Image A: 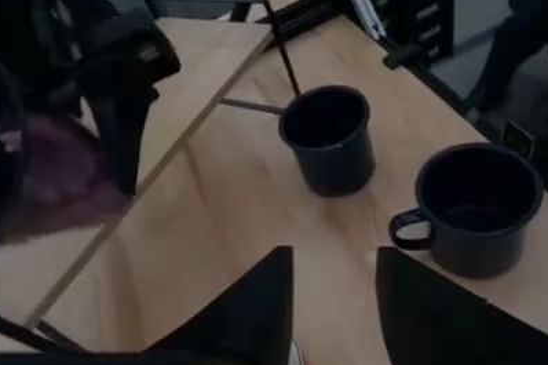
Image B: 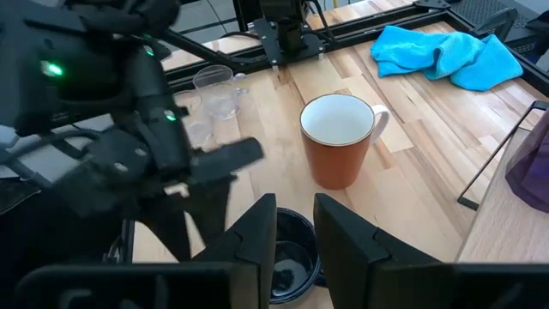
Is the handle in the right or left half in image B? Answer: right
